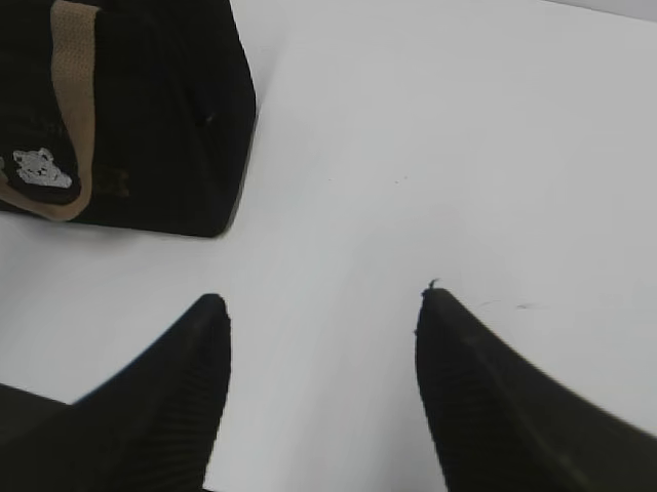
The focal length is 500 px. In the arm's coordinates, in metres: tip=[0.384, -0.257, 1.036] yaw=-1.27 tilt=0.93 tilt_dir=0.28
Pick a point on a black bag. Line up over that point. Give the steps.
Black bag: pixel (154, 113)
Spot straight below the gripper: (310, 449)
Error right in the picture ≈ -0.107 m
Error up in the picture ≈ 0.199 m
Picture right, in the arm's axes = (cos(yaw), sin(yaw)) = (cos(-1.27), sin(-1.27)) = (0.296, -0.955)
Picture up, in the arm's axes = (-sin(yaw), cos(yaw)) = (0.955, 0.296)
Move = error right · picture right + error up · picture up = -0.107 · (0.296, -0.955) + 0.199 · (0.955, 0.296) = (0.158, 0.161) m
Target = tip + move = (0.384, -0.257) + (0.158, 0.161) = (0.542, -0.096) m
Distance to move = √(0.158² + 0.161²) = 0.226 m
Lined up already (within 0.02 m)? 0.226 ≥ 0.02, so no
